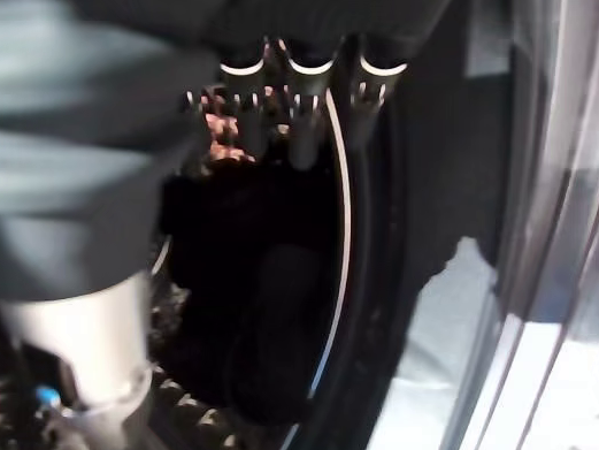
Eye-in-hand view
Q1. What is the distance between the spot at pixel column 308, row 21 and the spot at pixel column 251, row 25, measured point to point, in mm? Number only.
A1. 10

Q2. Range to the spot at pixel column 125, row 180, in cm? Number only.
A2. 6.2

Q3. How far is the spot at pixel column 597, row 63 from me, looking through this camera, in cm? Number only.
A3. 13.8

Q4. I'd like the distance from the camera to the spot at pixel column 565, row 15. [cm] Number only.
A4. 13.3

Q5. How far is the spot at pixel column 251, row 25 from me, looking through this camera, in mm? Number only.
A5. 63

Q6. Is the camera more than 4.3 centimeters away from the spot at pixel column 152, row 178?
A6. Yes

